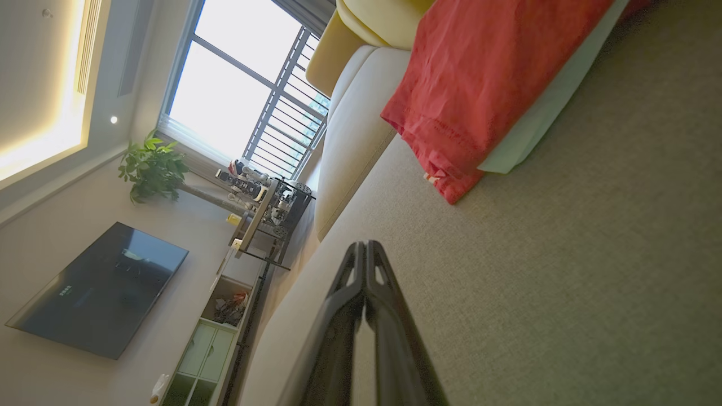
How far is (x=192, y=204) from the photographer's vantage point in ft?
10.929

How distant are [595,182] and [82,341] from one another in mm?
2868

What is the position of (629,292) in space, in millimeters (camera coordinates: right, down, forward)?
(109, 37, 110)

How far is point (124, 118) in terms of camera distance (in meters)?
3.050

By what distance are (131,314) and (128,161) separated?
1.780 metres

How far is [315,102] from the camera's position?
3944 millimetres

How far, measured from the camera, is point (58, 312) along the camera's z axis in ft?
6.201

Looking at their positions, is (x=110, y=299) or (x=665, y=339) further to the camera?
(x=110, y=299)

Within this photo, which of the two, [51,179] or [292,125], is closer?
[51,179]

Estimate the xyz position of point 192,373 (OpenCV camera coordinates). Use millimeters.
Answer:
(-1201, 1219, 1956)

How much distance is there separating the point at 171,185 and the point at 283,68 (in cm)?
202.5

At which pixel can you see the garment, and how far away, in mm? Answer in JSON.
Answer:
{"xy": [485, 79], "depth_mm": 167}

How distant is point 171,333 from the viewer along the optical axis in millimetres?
2334

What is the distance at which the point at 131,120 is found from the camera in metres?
3.170

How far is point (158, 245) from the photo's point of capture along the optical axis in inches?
105.15

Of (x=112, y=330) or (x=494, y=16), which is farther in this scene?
(x=112, y=330)

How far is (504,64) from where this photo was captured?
0.515ft

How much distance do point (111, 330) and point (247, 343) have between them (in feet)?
3.277
